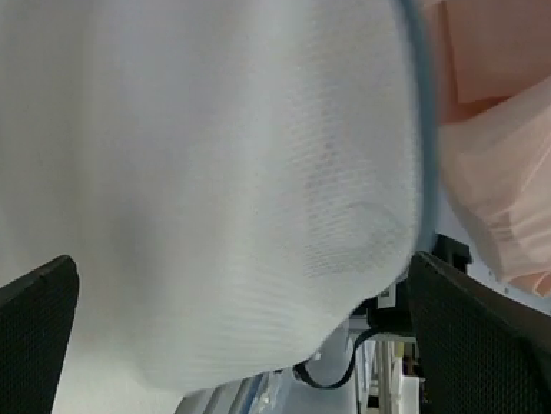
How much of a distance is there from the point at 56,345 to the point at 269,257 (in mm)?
59

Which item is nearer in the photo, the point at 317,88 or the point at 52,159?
the point at 317,88

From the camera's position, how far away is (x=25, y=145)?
0.182m

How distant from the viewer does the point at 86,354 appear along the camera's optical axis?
21.6cm

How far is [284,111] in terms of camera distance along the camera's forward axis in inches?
5.65

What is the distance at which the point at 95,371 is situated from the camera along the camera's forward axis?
0.223 metres

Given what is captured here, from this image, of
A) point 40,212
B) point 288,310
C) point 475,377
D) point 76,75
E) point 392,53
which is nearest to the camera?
point 475,377

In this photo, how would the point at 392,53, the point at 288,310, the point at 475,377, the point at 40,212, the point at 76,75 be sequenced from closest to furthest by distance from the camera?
the point at 475,377, the point at 392,53, the point at 288,310, the point at 40,212, the point at 76,75

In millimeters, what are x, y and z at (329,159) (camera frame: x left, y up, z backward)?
(-14, 12, -146)

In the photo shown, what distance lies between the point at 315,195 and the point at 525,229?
0.131m

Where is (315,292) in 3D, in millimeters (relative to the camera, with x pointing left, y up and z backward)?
(-11, -25, -163)

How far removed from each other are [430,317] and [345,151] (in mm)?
46

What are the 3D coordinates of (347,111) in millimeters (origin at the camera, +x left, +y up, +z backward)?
(-18, 25, -145)

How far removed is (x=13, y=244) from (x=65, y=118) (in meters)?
0.053

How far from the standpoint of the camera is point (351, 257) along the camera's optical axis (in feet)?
0.511

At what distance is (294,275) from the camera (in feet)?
0.520

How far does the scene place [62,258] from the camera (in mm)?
141

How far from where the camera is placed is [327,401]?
731 mm

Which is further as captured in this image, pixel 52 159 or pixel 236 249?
pixel 52 159

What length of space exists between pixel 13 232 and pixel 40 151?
0.101 ft

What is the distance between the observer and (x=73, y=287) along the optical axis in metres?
0.145

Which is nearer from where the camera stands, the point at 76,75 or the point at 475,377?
the point at 475,377

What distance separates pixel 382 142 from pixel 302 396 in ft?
1.608
